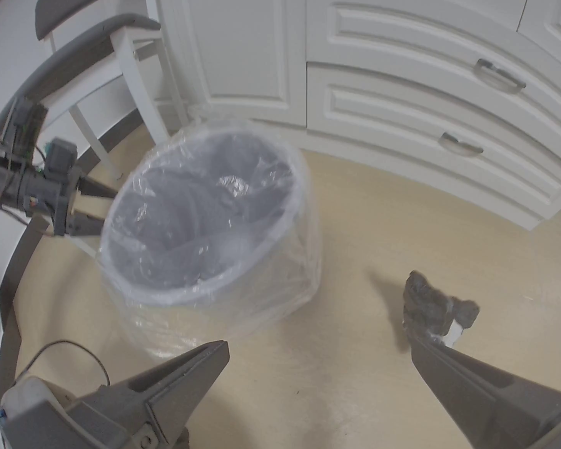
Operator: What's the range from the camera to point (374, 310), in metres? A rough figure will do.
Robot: 0.32 m.
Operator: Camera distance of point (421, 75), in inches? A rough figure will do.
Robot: 11 in.
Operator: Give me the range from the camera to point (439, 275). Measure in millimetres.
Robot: 329 mm.
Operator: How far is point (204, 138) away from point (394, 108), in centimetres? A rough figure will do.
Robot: 40 cm.
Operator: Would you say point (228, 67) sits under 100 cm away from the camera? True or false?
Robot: True.
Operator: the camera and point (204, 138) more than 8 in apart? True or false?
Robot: True.
